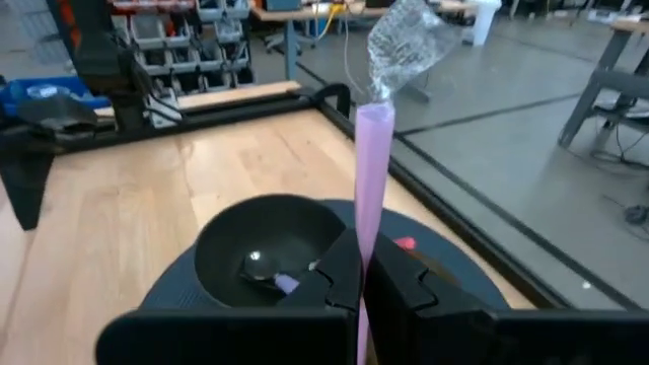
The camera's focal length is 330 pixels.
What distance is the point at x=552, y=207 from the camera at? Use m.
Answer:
The depth is 1.768 m.
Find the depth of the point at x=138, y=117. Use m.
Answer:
Looks like 0.583 m.
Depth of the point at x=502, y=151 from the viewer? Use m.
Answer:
I'd estimate 2.217 m.
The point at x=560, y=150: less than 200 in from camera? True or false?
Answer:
true
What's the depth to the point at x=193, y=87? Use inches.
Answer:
Roughly 81.0 in.
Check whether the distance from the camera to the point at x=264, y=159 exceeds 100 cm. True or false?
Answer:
false
